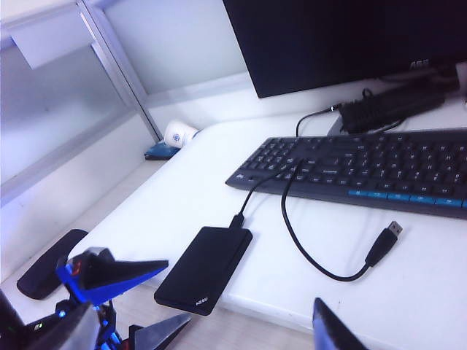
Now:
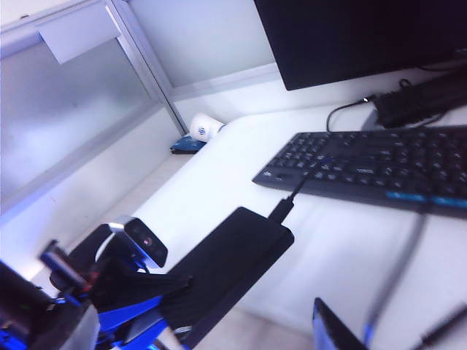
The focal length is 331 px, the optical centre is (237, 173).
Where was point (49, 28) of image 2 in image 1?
[21, 33]
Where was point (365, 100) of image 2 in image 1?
[332, 109]
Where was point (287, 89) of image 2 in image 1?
[259, 97]
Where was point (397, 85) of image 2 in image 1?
[360, 95]
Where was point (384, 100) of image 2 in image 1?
[348, 109]
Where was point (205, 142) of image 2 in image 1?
[179, 148]
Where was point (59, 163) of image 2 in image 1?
[28, 168]
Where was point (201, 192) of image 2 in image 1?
[174, 195]
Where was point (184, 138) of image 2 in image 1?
[159, 144]
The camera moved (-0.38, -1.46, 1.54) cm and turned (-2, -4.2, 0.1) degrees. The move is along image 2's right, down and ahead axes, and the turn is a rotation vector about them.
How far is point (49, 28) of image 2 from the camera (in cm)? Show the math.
In image 1: (21, 33)
Lens distortion: small
With the camera's turn undone = (21, 33) rotated by (2, 4.2, -0.1) degrees = (51, 26)
Shift in x = 51 - 49 = 2 px, too small to triangulate
Depth: about 72.4 cm
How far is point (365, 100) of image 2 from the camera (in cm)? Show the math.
In image 1: (332, 109)
Lens distortion: small
With the camera's turn undone = (332, 109) rotated by (2, 4.2, -0.1) degrees = (360, 95)
Shift in x = 360 - 365 = -5 px, too small to triangulate
Depth: about 60.9 cm
